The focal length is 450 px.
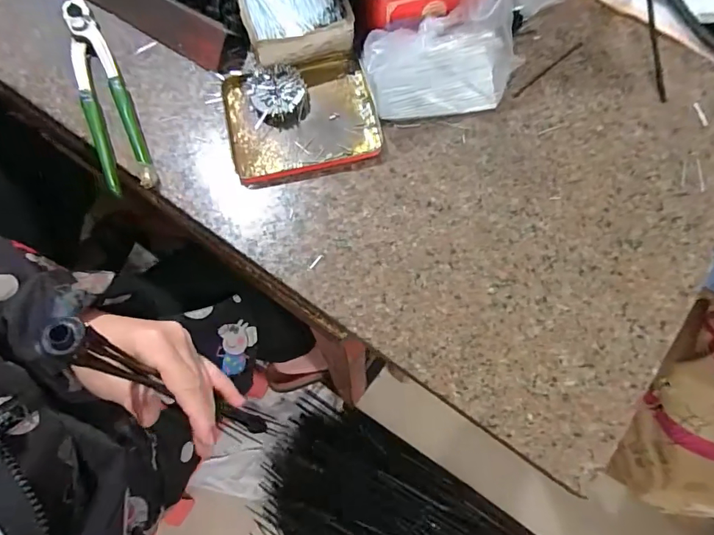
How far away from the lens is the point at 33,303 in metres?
0.308

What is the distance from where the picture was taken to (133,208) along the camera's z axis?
0.687 m

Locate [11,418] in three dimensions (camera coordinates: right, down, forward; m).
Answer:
(-0.187, 0.082, 0.235)

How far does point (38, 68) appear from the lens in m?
0.414

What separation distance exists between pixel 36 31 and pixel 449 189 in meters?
0.406

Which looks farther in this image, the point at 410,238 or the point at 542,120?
the point at 542,120

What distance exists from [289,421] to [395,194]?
79.0cm

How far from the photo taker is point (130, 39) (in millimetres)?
428

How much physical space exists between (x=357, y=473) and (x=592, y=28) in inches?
32.60

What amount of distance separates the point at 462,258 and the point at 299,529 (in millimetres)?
774

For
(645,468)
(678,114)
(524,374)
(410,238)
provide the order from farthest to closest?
(645,468) → (678,114) → (410,238) → (524,374)

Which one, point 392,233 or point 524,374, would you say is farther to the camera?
point 392,233

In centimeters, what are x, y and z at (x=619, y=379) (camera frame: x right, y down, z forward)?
(17.4, 7.5, 30.1)

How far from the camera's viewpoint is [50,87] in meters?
0.408

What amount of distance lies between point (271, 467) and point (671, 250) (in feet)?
2.966

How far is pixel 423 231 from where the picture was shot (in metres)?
0.344

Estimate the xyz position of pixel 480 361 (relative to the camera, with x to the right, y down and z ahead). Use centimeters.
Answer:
(8.4, 6.4, 30.6)

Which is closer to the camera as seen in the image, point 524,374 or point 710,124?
point 524,374

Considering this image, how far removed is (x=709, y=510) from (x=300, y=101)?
0.972 meters

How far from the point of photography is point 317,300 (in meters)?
0.326

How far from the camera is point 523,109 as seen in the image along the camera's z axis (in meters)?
0.383

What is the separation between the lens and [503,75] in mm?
385

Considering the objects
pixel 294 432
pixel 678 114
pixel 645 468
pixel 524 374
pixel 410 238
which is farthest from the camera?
pixel 294 432
